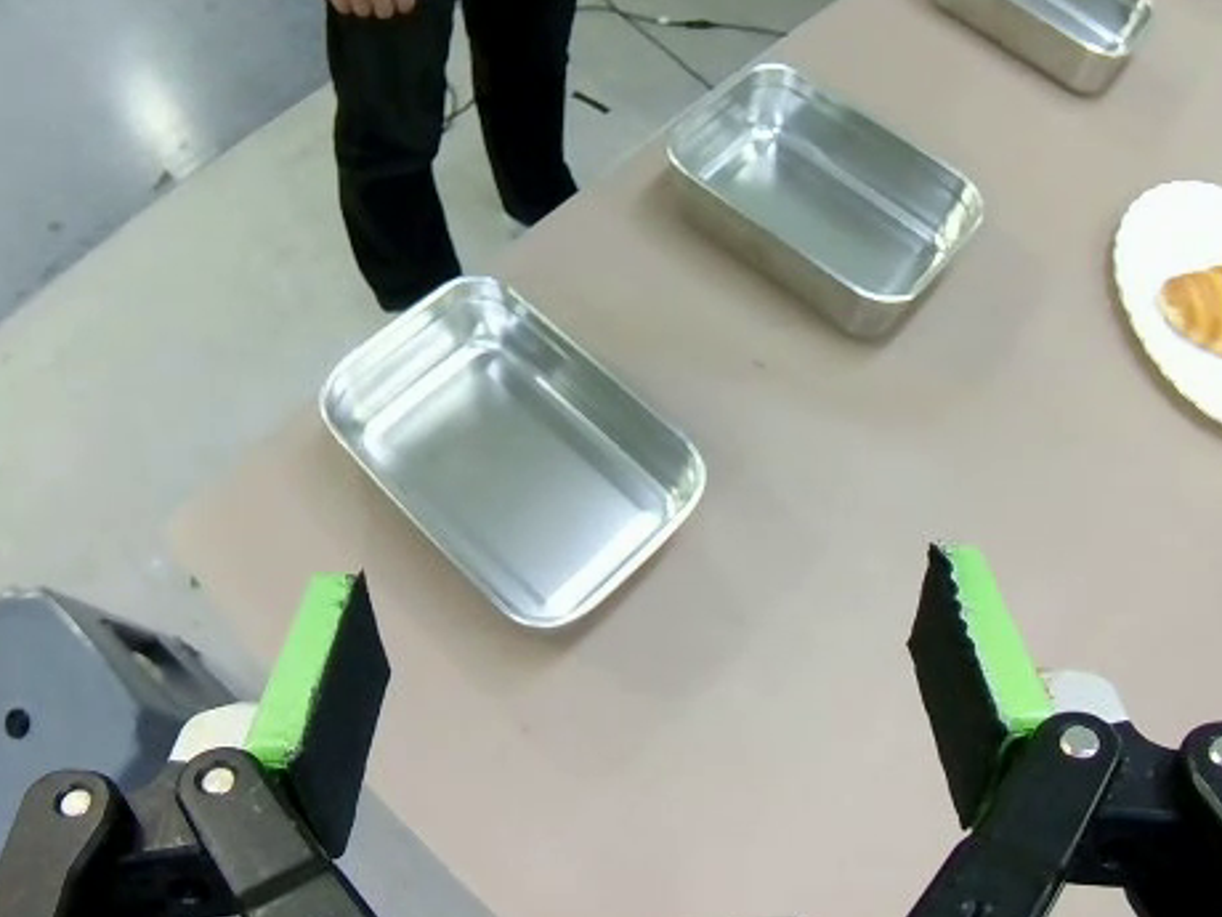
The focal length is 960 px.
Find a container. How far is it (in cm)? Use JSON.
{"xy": [851, 216], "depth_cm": 61.7}
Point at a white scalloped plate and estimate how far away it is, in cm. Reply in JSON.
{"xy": [1188, 224], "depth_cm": 61.7}
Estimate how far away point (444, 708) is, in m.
0.455
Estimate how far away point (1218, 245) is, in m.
0.609
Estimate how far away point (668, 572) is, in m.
0.495
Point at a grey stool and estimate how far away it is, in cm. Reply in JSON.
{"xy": [49, 687], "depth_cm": 86.1}
